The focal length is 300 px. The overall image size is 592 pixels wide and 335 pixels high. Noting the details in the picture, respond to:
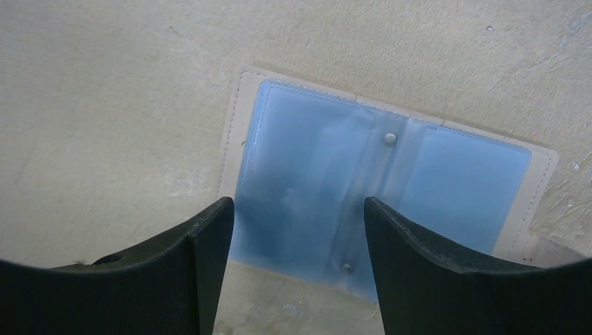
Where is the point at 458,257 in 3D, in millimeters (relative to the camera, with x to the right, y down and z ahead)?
(39, 21, 76)

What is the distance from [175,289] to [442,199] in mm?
130

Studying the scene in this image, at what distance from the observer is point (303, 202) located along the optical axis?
161mm

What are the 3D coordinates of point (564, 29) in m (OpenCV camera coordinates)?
(0.119, -0.065, 0.135)

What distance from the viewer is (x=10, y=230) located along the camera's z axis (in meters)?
0.180

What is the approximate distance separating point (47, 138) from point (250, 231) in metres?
0.124

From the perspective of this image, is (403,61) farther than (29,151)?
No

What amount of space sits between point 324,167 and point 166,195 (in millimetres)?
89

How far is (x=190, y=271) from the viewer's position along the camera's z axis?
0.300 ft

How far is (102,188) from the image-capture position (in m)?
0.170

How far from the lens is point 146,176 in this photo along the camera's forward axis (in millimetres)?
166

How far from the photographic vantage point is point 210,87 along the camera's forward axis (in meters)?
0.153

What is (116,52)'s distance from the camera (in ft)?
0.504

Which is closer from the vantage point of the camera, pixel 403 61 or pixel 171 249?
pixel 171 249

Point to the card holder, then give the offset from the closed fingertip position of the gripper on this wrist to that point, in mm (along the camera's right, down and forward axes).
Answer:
(300, 167), offset (1, -18, 8)

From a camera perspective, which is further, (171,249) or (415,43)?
(415,43)

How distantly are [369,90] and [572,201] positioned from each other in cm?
11.6

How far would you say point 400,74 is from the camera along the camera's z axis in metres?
0.145
